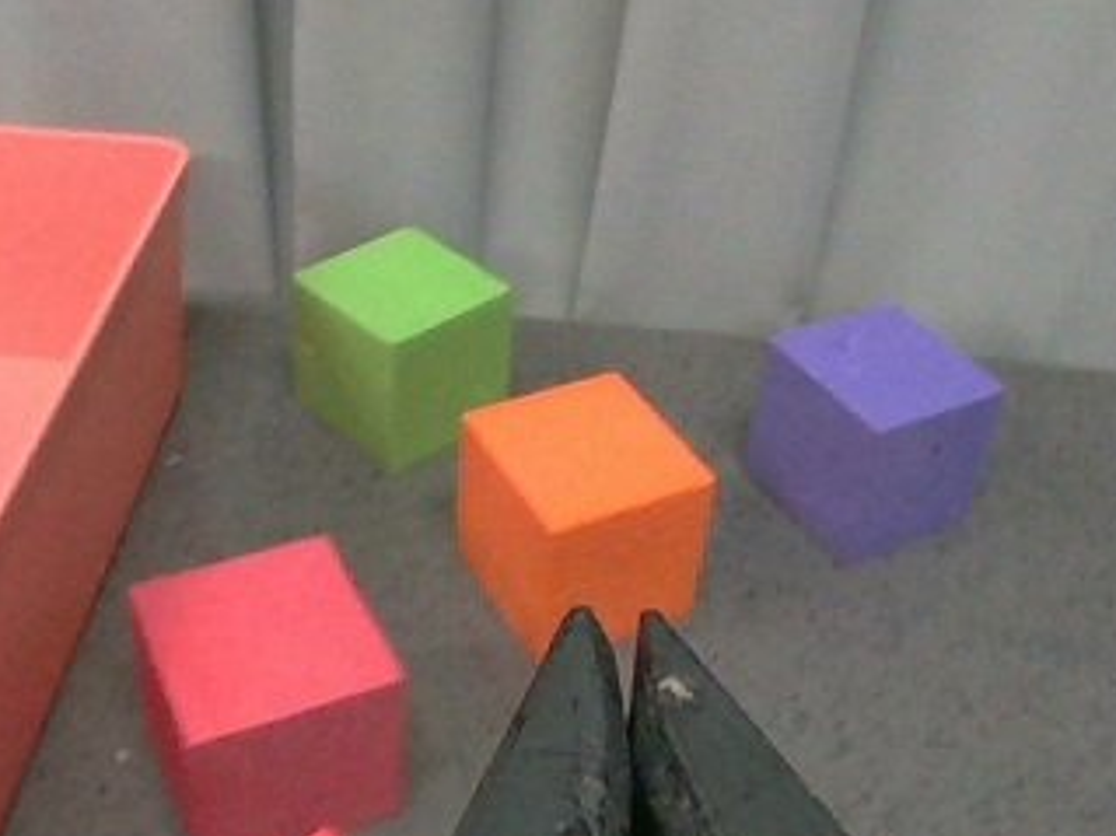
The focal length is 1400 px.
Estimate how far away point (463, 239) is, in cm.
60.9
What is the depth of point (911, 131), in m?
0.565
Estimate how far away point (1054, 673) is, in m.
0.461
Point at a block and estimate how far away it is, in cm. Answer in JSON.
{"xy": [404, 323], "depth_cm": 50.8}
